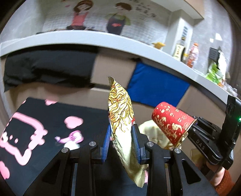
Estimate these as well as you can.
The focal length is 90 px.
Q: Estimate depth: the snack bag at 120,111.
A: Approximately 11.8 cm
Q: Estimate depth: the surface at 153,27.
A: Approximately 69.3 cm
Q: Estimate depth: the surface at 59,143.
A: Approximately 24.0 cm
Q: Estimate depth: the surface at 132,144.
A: Approximately 10.2 cm
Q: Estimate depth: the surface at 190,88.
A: Approximately 45.9 cm
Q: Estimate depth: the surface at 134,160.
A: Approximately 9.3 cm
